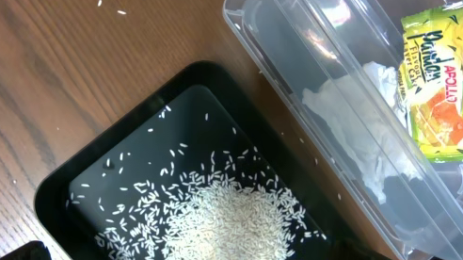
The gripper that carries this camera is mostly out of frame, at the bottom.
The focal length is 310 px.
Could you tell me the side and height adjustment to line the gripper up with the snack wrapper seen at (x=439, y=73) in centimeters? right 21.3; up 1.7
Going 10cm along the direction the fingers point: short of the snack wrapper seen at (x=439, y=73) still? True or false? True
